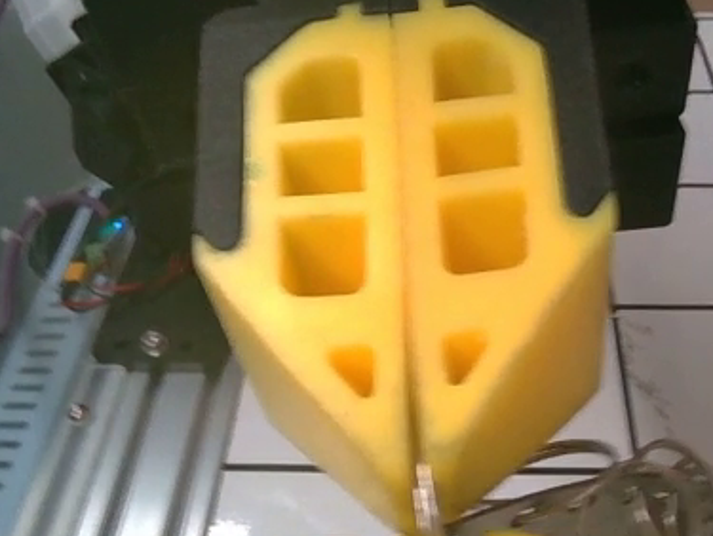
Q1. In this photo, does the surface at x=386, y=4 lie less than 26 centimetres from the point the shot was taken from? (Y/N)
A1. Y

Q2. What's the range from the camera to the surface at x=204, y=248? Roughly is fine.
A2. 9 centimetres

Q3. The surface at x=694, y=166 or the surface at x=141, y=18: which one is nearer the camera?
A3. The surface at x=141, y=18

Q4. Between the surface at x=520, y=88 and the surface at x=0, y=379, which is further from where the shot was taken?
A4. The surface at x=0, y=379

Q5. How far back from the lens is the surface at x=293, y=40? Roughly is fine.
A5. 10 centimetres

Q6. Roughly how far is the surface at x=141, y=18 from the surface at x=0, y=379 in the actual scene? Roughly is fine.
A6. 34 centimetres

Q7. How far are the surface at x=386, y=4 and the surface at x=204, y=248 from each other? Roughly is fine.
A7. 4 centimetres

